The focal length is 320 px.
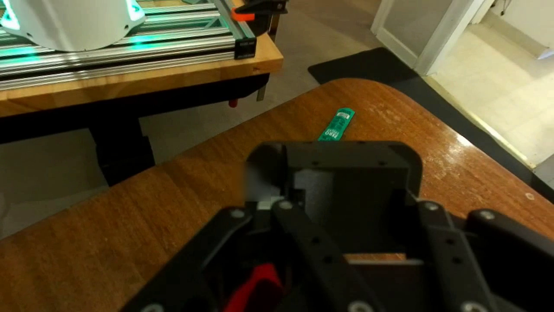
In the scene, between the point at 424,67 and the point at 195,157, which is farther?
the point at 424,67

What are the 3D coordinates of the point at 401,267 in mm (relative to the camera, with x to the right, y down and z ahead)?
(36, 33, 94)

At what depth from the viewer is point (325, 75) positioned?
2.071 m

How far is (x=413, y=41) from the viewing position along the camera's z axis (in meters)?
2.247

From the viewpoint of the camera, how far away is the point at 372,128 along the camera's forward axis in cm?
61.2

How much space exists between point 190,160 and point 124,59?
182 mm

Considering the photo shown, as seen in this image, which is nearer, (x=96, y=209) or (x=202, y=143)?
(x=96, y=209)

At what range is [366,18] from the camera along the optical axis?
2645mm

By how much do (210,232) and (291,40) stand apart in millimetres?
2314

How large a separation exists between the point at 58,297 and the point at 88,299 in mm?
31

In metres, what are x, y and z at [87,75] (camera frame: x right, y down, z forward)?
(-0.284, -0.120, 0.470)

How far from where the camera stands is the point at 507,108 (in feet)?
7.308

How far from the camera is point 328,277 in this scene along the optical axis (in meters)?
0.079

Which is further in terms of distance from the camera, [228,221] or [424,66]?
[424,66]

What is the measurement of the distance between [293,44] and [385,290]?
2304 mm

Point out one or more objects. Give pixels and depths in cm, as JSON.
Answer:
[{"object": "green printed wrapper", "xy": [337, 124], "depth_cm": 58.7}]

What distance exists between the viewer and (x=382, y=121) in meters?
0.630

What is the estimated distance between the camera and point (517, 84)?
243.7cm
